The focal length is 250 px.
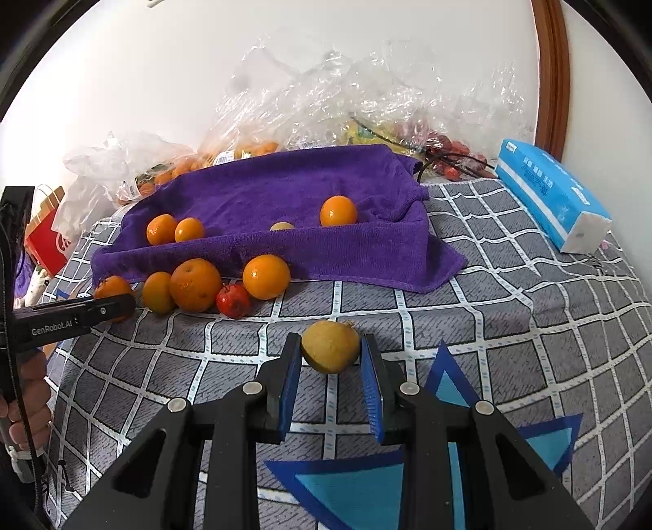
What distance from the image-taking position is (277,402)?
71mm

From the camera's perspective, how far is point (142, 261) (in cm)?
19.1

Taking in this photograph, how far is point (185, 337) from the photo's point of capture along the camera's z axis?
156 mm

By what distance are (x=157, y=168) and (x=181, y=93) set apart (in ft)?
0.590

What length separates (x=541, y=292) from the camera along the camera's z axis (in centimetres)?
12.8

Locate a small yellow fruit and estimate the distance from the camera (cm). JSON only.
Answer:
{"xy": [331, 347], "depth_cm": 10.6}

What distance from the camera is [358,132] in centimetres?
32.5

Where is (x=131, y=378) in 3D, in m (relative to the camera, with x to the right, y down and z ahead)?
(-0.145, 0.073, 0.128)

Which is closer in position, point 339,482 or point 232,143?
point 339,482

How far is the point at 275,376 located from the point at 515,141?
357 mm

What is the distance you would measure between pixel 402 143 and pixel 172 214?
13.51 inches

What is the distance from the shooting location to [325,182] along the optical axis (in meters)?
0.300

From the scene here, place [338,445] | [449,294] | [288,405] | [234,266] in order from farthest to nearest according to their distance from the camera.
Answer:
[234,266] → [449,294] → [338,445] → [288,405]

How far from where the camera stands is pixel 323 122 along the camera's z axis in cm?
33.8

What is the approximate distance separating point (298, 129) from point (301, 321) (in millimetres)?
336

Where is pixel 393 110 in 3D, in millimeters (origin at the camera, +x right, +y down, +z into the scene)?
(90, -239, 294)

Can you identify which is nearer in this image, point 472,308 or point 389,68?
point 472,308

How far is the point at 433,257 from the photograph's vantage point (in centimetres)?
18.3
